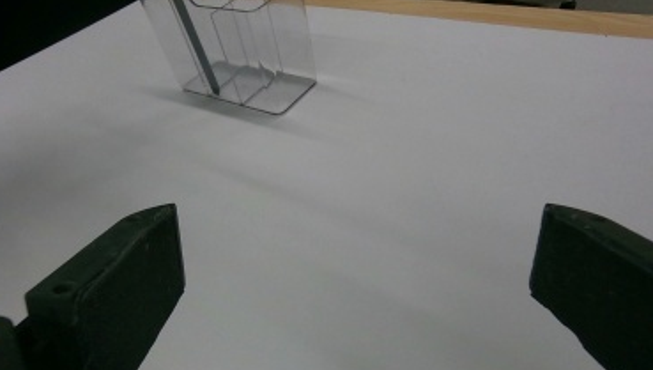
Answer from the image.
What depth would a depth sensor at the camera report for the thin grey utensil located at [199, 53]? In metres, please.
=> around 0.316 meters
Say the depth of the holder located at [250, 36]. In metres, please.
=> around 0.271 meters
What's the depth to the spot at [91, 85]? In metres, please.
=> around 0.408 meters
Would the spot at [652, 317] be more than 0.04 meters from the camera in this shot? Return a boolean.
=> true
